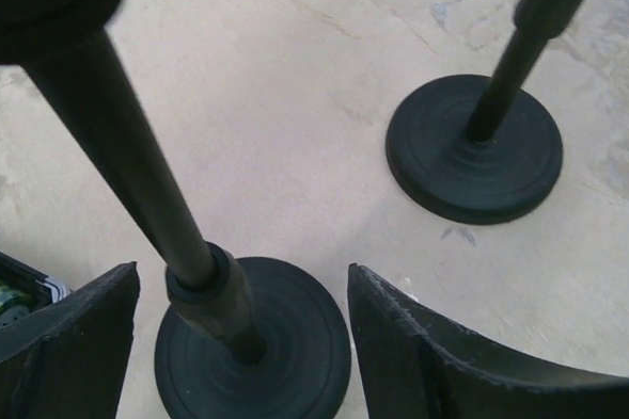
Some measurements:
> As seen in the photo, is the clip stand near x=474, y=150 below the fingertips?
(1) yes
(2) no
(2)
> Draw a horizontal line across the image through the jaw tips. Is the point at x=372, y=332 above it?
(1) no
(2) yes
(1)
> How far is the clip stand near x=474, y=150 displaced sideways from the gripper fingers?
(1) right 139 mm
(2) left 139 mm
(1)
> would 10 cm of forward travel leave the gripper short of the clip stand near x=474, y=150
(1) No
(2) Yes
(2)
